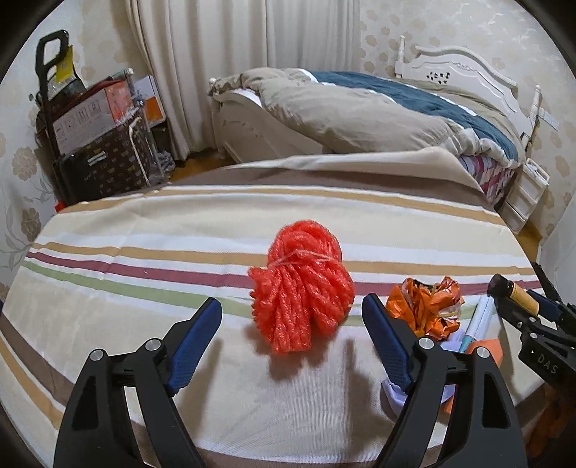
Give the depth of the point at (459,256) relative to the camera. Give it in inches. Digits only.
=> 7
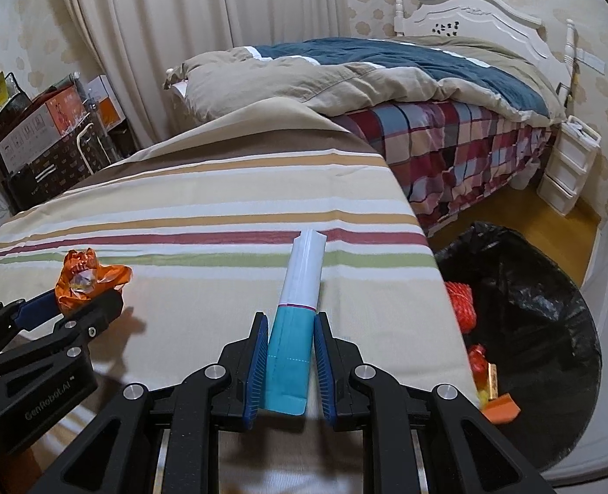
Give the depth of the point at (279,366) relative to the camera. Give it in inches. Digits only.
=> 4
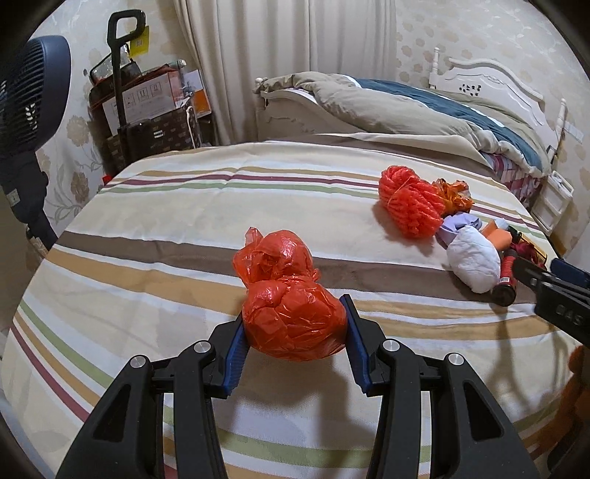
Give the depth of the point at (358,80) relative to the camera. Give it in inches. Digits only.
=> 38
